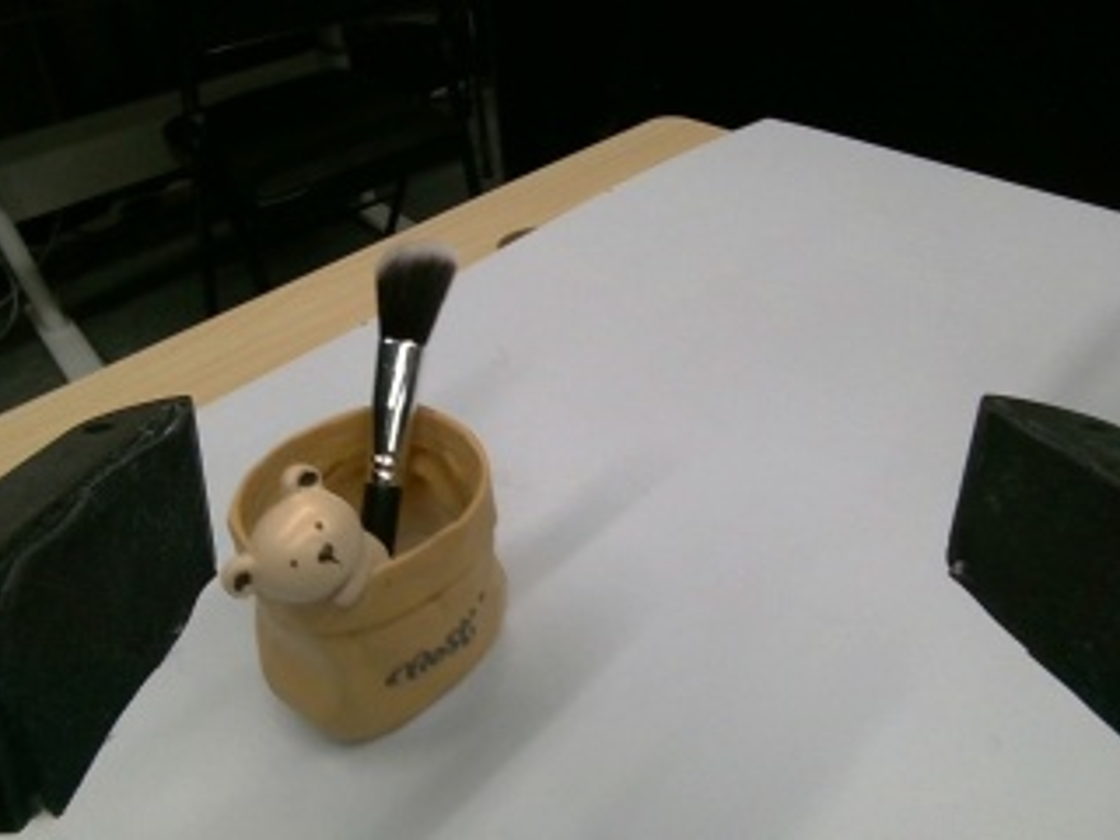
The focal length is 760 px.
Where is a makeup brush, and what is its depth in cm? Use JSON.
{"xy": [418, 267], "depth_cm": 23.6}
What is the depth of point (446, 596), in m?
0.221
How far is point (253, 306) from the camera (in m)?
0.468
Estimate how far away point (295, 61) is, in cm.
153.5
